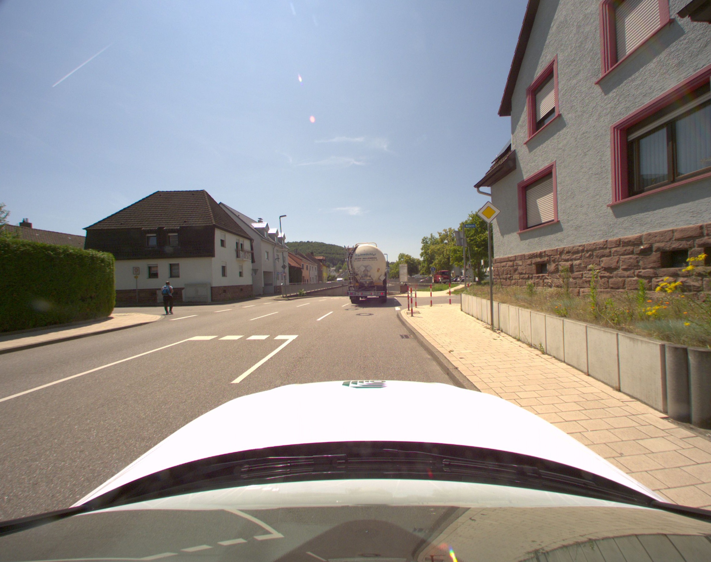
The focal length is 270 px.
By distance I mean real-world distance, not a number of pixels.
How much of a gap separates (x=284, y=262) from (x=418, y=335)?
4385cm

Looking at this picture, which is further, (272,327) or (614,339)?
(272,327)

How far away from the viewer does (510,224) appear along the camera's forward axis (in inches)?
393

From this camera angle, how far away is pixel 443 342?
5.83m

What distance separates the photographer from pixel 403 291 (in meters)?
32.9

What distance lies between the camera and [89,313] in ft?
32.5

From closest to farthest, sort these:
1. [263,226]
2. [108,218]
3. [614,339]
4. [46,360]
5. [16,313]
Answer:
[614,339] → [46,360] → [16,313] → [108,218] → [263,226]

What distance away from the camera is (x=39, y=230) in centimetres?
2909

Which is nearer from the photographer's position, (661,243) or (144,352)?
(661,243)

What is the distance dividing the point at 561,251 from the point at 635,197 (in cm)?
225

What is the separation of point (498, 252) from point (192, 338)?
443 inches

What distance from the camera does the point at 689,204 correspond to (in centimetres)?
455

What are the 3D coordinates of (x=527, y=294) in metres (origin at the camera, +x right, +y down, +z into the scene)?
(4.17, 0.36, 6.63)

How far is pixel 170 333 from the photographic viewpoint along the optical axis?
8.19 m

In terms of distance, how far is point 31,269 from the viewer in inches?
313

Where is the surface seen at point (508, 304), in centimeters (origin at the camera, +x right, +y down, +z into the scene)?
(335, 55, 601)

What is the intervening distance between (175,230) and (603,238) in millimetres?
28101

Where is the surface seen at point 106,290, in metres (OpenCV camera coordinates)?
(-10.68, 0.46, 11.17)

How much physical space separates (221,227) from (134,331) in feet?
61.8

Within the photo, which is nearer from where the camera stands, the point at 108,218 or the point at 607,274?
the point at 607,274

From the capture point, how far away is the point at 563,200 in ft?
24.1

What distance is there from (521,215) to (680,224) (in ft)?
15.7

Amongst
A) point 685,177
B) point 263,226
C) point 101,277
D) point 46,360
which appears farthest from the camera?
point 263,226
